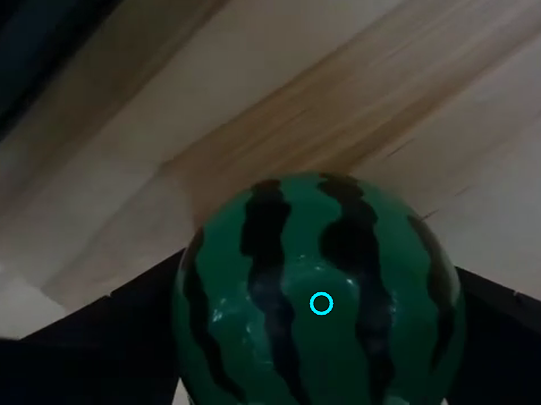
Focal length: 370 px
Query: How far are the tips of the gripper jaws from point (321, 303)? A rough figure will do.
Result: Roughly 5 centimetres
